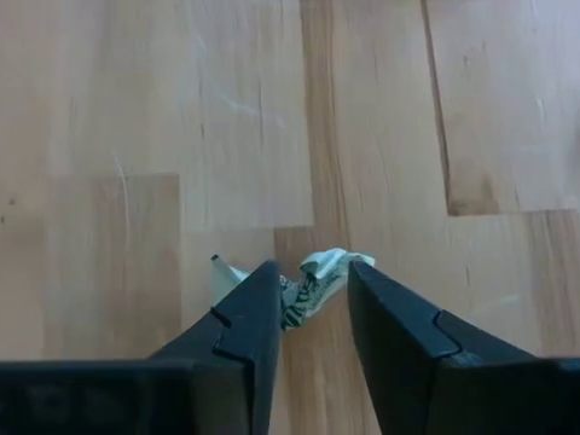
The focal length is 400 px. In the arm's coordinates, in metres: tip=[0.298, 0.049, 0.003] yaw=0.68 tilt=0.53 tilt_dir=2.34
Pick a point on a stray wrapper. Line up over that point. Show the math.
Stray wrapper: pixel (324, 267)
Spot straight below the gripper: (321, 283)
Gap right in the picture ≈ 0.001 m
Gap up in the picture ≈ 0.004 m
Picture right, in the arm's axes = (cos(yaw), sin(yaw)) = (cos(0.68), sin(0.68)) = (0.778, 0.629)
Picture up, in the arm's axes = (-sin(yaw), cos(yaw)) = (-0.629, 0.778)
Move = gap right * picture right + gap up * picture up = 0.001 * (0.778, 0.629) + 0.004 * (-0.629, 0.778) = (-0.002, 0.004) m
Goal = tip + move = (0.298, 0.049) + (-0.002, 0.004) = (0.296, 0.053) m
Distance to move = sqrt((-0.002)^2 + 0.004^2) = 0.004 m
Already lined up (within 0.02 m)? 0.004 < 0.02, so yes
